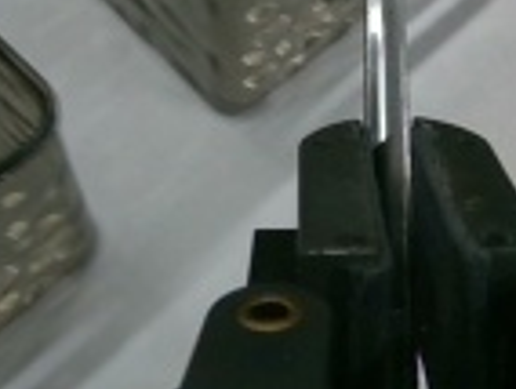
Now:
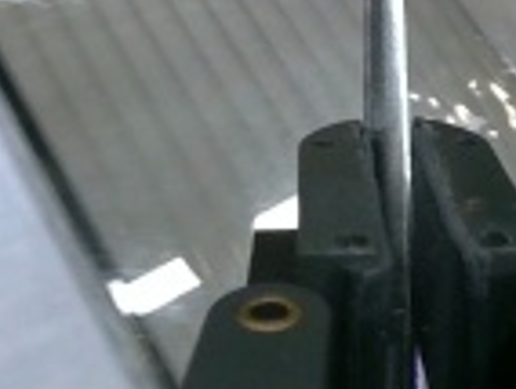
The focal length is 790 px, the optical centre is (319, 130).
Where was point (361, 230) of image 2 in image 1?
on the gripper
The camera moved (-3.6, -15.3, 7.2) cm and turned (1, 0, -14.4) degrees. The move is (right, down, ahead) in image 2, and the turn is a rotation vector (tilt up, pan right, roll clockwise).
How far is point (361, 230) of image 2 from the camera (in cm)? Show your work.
Same point in image 1: it moves with the camera, so can't triangulate
Depth by eye: about 8.1 cm
